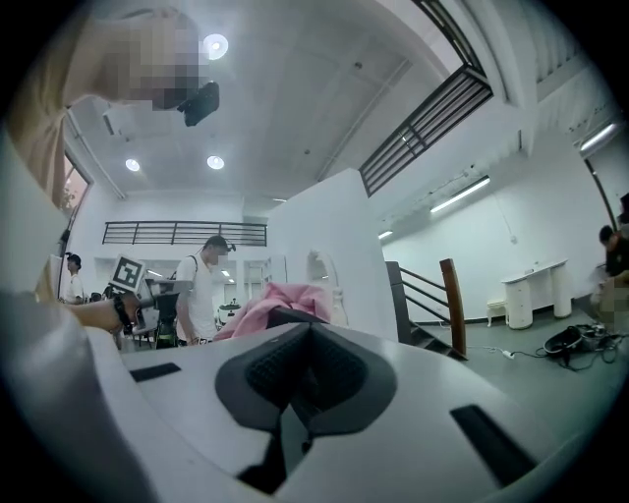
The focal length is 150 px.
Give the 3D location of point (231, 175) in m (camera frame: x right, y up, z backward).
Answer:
(-3.544, 3.154, -5.513)

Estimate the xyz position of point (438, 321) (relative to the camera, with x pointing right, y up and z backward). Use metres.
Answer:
(2.915, -1.709, -2.673)

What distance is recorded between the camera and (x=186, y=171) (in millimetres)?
4625

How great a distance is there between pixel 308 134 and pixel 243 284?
221.45 inches

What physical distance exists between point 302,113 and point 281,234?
4186 mm

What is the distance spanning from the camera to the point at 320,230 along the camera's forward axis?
1514 mm

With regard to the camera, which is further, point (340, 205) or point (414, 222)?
point (414, 222)

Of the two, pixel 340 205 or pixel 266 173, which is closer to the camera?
pixel 340 205

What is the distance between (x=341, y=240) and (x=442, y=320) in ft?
11.666

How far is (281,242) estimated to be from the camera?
2.942 m

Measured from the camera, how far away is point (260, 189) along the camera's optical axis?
652.7 cm

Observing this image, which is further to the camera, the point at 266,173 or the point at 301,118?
the point at 266,173

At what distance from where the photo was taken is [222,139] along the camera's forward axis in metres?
4.042

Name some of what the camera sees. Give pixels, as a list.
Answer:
- garment [270, 299]

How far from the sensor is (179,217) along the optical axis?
15.331ft

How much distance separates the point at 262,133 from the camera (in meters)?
4.257

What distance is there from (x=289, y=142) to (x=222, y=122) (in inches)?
96.59

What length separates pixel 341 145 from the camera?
5.079 m
